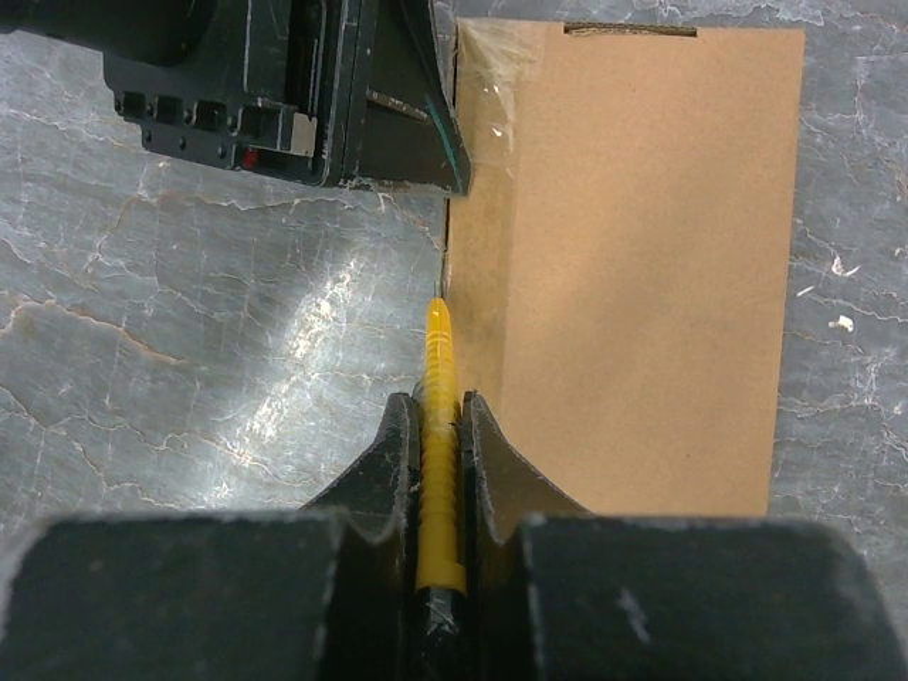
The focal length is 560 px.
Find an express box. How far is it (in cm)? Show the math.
Position in the image: (639, 270)
Opposite edges: (444, 273), (785, 290)
Span in pixels = sqrt((785 - 444)^2 + (290 - 273)^2) = 341 px
Real span: about 13.6 cm
Distance from the camera = focal length * real span / span in pixels = 560 * 13.6 / 341 = 22.3 cm
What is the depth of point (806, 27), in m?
0.236
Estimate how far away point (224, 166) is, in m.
0.141
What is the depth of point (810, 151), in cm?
23.9
